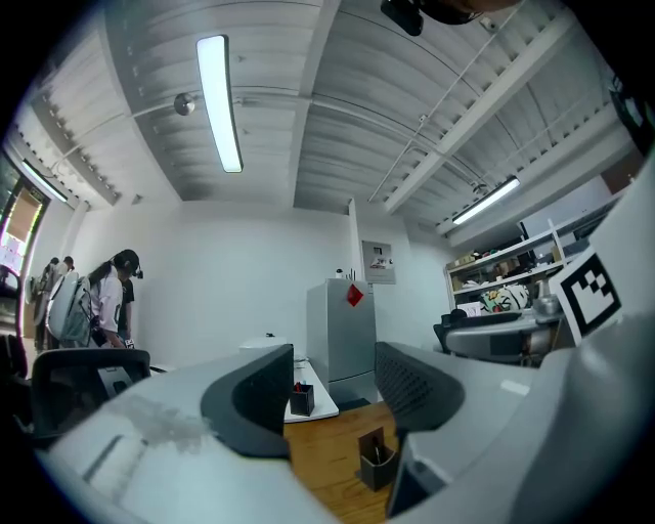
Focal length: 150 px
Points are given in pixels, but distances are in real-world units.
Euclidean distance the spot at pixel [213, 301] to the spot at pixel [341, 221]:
1.93 m
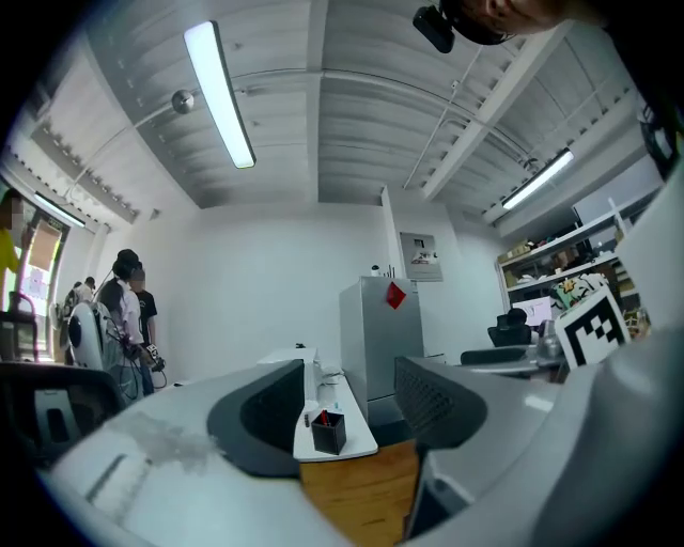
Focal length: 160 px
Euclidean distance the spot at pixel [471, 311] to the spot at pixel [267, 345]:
2.24 m
